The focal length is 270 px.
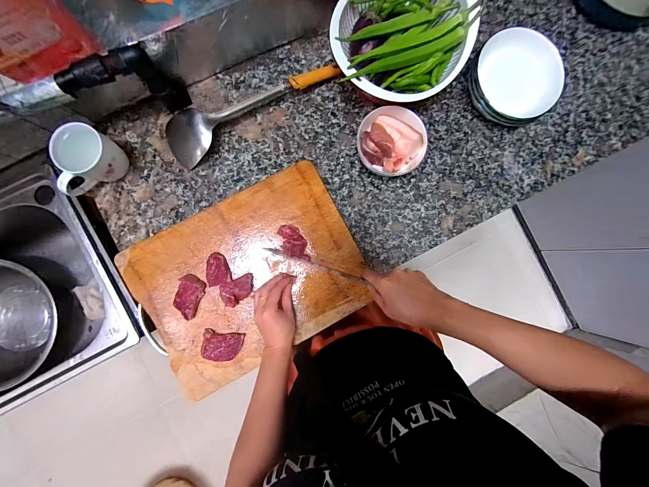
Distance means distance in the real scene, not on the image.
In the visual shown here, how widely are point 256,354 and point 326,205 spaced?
300 millimetres

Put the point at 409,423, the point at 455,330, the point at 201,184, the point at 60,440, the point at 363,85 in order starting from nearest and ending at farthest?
the point at 409,423, the point at 455,330, the point at 363,85, the point at 201,184, the point at 60,440

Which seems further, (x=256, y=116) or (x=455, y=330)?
(x=256, y=116)

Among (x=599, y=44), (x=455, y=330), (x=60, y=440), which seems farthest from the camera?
(x=60, y=440)

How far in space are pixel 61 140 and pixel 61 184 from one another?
6.7 cm

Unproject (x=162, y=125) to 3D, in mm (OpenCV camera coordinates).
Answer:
(-305, -222, 514)

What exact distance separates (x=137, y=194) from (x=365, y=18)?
515 millimetres

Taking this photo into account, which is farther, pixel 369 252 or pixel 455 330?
pixel 369 252

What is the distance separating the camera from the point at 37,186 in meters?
0.516

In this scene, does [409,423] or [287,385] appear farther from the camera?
[287,385]

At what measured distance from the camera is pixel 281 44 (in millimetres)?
534

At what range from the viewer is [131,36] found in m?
0.400

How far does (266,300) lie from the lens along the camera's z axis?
449 millimetres

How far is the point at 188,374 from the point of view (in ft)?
1.569

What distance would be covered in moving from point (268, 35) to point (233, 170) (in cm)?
27.3

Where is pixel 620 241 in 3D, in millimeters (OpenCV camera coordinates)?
(1181, -6, 1087)

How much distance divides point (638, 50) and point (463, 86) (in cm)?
41.6

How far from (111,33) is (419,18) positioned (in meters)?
0.480

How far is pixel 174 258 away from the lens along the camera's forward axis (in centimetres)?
48.7

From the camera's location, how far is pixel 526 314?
4.455 feet

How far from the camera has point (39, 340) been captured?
0.653 m

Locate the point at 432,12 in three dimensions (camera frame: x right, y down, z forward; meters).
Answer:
(0.178, -0.380, 0.449)

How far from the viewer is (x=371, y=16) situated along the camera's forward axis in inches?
18.38
